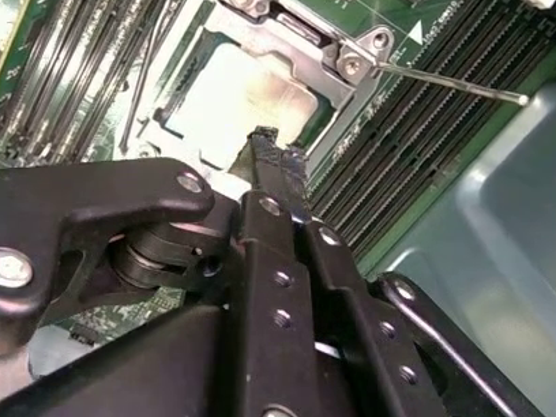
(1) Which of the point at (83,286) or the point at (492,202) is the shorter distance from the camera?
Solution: point at (83,286)
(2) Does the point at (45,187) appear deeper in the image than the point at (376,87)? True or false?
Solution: False.
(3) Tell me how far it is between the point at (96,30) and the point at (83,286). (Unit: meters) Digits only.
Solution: 0.117
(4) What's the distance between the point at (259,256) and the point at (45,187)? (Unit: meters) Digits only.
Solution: 0.038
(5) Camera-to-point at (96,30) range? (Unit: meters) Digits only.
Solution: 0.183
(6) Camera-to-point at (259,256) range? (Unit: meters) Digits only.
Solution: 0.097
